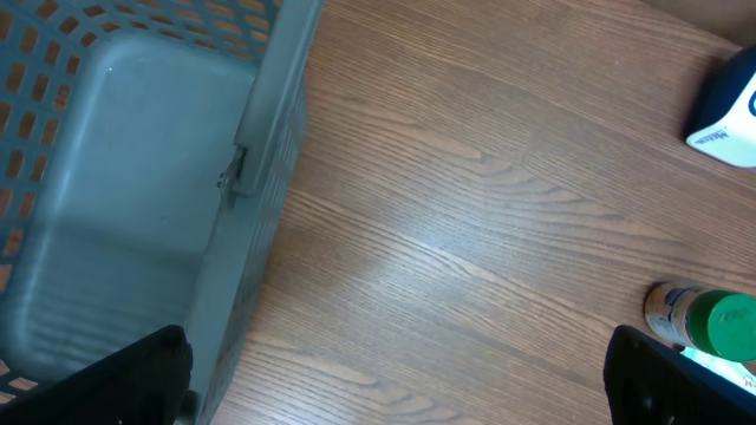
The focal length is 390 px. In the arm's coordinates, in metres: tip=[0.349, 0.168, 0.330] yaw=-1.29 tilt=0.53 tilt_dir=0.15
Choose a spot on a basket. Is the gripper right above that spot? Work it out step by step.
Basket: pixel (154, 100)
Where the gripper would land: (356, 263)
Offset right in the picture ≈ -0.218 m
Offset up in the picture ≈ 0.173 m
Picture right, in the arm's axes = (cos(yaw), sin(yaw)) = (cos(-1.29), sin(-1.29)) = (0.277, -0.961)
Picture up, in the arm's axes = (-sin(yaw), cos(yaw)) = (0.961, 0.277)
Move = offset right × picture right + offset up × picture up = -0.218 × (0.277, -0.961) + 0.173 × (0.961, 0.277) = (0.106, 0.257) m
Target = tip + move = (0.349, 0.168) + (0.106, 0.257) = (0.455, 0.425) m
Length of the move = √(0.106² + 0.257²) = 0.278 m
Lined up (within 0.02 m)? 0.278 ≥ 0.02, so no
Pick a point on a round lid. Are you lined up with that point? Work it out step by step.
Round lid: pixel (723, 314)
Where the gripper would land: (356, 263)
Offset right in the picture ≈ 0.351 m
Offset up in the picture ≈ -0.044 m
Picture right, in the arm's axes = (cos(yaw), sin(yaw)) = (cos(-1.29), sin(-1.29)) = (0.277, -0.961)
Picture up, in the arm's axes = (-sin(yaw), cos(yaw)) = (0.961, 0.277)
Move = offset right × picture right + offset up × picture up = 0.351 × (0.277, -0.961) + (-0.044) × (0.961, 0.277) = (0.055, -0.349) m
Target = tip + move = (0.349, 0.168) + (0.055, -0.349) = (0.404, -0.181) m
Length of the move = √(0.055² + (-0.349)²) = 0.353 m
Lined up (within 0.02 m)? 0.353 ≥ 0.02, so no
